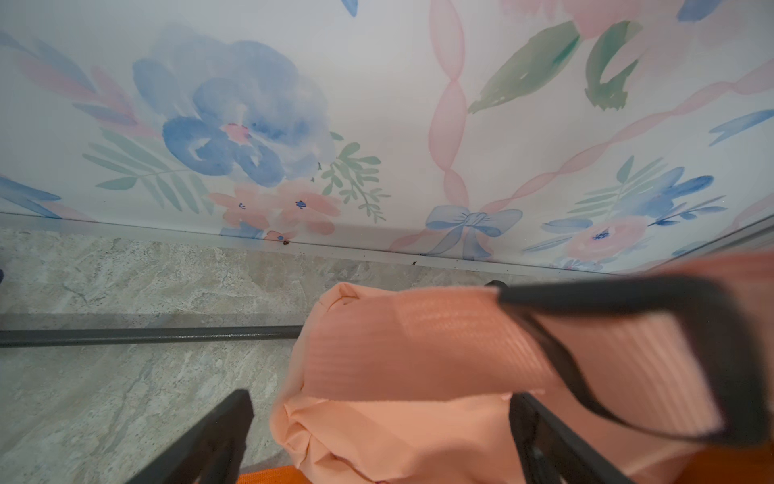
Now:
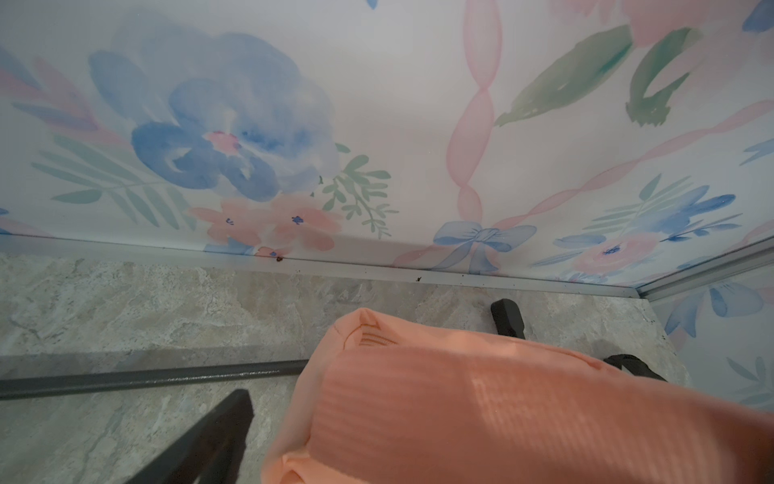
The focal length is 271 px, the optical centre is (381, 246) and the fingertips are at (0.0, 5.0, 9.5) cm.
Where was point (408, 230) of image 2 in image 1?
[401, 214]
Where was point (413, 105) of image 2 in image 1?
[394, 96]
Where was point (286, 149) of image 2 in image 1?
[289, 138]
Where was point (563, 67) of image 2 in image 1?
[521, 59]
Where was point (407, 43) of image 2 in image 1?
[384, 43]
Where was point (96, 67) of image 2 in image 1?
[137, 72]
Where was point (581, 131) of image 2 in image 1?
[548, 116]
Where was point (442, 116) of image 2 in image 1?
[420, 106]
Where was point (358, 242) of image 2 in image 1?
[356, 226]
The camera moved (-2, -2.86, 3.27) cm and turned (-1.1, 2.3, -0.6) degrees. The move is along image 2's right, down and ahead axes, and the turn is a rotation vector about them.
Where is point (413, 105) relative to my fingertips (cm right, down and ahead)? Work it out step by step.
Match in image 1: (394, 96)
Lens distortion: small
Corrected for the turn = (394, 96) rotated by (1.1, -2.3, 0.6) degrees = (385, 89)
Shift in x = 385 - 413 = -28 px
Pixels from centre = 385 - 381 = 4 px
Depth = (focal length * move right - pixels from centre * move ahead) / shift = (271 * (-2) - 4 * 3.27) / (-28) = (-542 - 13.08) / (-28) = -555.08 / (-28) = 19.8 cm
Right of the camera: about 2.3 cm
Down from the camera: about -9.7 cm
Offset = (right, down, depth) - fingertips = (2.3, -9.7, 19.8) - (0.0, 5.0, 9.5) = (2.3, -14.7, 10.3) cm
Would the fingertips close on that exact spot? no
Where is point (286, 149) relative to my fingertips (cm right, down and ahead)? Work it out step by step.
Match in image 1: (289, 138)
Lens distortion: small, but non-square pixels can throw off triangulation
Depth by eye: about 21.8 cm
Right of the camera: about -7.6 cm
Down from the camera: about -7.3 cm
Offset = (right, down, depth) - fingertips = (-7.6, -7.3, 21.8) - (0.0, 5.0, 9.5) = (-7.6, -12.3, 12.3) cm
Would the fingertips close on that exact spot? no
